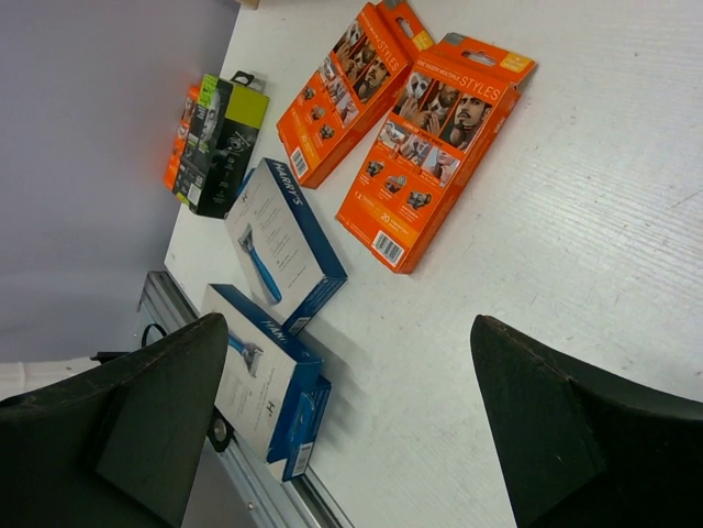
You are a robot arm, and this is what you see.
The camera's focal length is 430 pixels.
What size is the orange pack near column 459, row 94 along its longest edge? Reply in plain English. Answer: I make the orange pack near column 459, row 94 about 19.6cm.
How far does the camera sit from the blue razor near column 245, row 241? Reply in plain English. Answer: 53.1cm.
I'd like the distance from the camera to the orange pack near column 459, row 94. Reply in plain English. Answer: 34.4cm or so.
